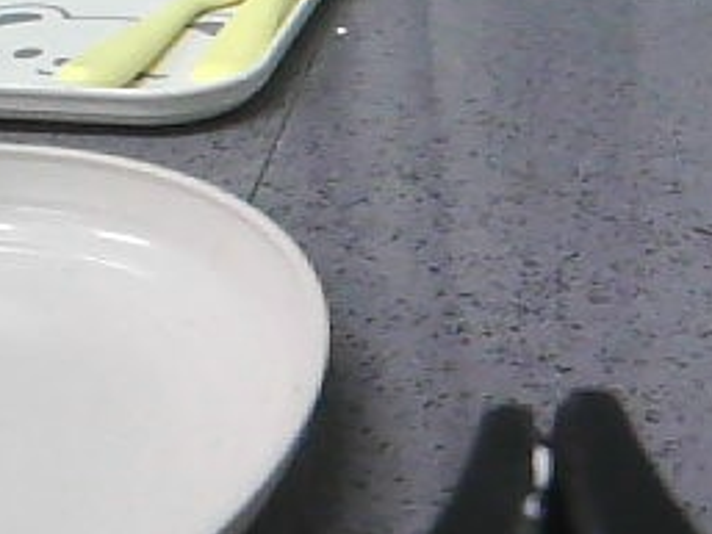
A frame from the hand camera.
**Question:** Would you say the spot at (552, 175) is behind the spot at (209, 380), depth-wise, from the camera's view? Write 1 for yes and 0 for no.
**Answer:** 1

**Question:** If I'm looking through this camera, how far away is the spot at (333, 134)? Answer in a sentence.
**Answer:** The camera is 42.4 cm from the spot at (333, 134).

**Question:** what is distance of the spot at (378, 109) to the camera
Tell me briefly.
**Answer:** 44.1 cm or so.

**Question:** How far does the camera sit from the spot at (98, 42)? Answer in a sentence.
**Answer:** It's 46.8 cm away.

